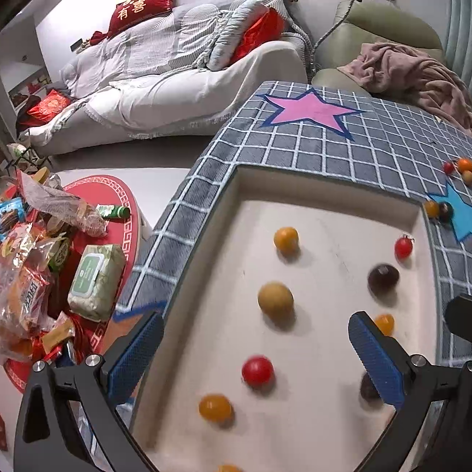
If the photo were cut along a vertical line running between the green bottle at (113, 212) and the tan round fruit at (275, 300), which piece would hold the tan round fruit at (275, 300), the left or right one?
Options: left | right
right
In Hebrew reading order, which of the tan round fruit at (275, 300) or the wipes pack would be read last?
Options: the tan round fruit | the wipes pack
the wipes pack
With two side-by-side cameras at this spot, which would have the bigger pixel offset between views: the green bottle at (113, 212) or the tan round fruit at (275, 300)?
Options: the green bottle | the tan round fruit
the tan round fruit
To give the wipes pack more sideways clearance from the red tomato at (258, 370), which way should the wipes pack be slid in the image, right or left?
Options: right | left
left
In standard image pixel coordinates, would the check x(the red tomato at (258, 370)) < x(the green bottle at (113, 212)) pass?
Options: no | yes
no
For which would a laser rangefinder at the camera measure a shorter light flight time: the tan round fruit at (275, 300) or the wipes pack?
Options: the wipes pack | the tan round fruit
the tan round fruit
